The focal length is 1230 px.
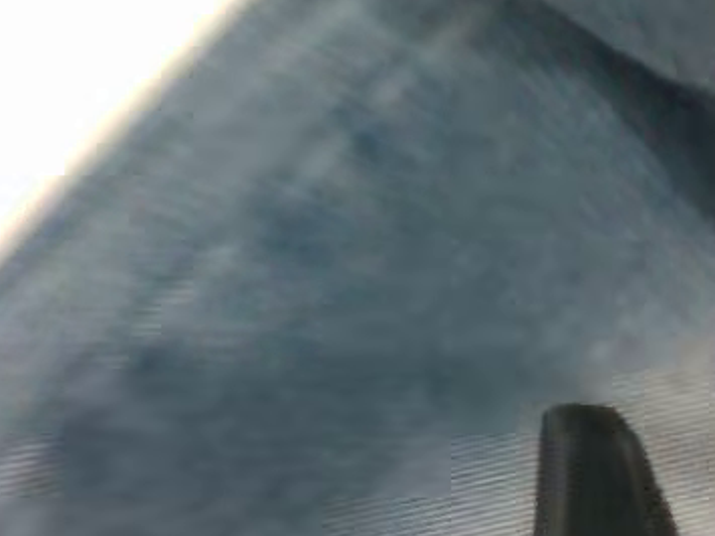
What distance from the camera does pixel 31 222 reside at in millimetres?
210

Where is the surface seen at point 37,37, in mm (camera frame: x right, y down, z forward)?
(-57, -41, 217)

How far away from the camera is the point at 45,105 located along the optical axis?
21.5 cm

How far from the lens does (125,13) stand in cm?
21.9

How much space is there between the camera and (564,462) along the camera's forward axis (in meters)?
0.12

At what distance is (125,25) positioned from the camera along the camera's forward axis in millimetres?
219

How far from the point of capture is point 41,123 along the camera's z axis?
0.21 meters

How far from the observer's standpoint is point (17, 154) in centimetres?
21.3

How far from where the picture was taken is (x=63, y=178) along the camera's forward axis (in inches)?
8.34

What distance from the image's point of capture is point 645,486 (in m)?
0.11
